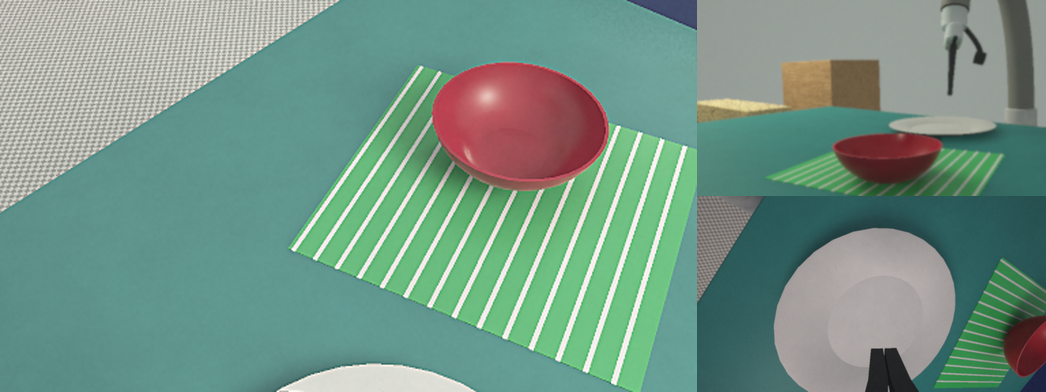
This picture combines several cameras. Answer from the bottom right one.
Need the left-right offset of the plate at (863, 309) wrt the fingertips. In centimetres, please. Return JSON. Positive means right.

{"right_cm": -1.8}

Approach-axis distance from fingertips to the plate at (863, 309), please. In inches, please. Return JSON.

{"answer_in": 3.0}

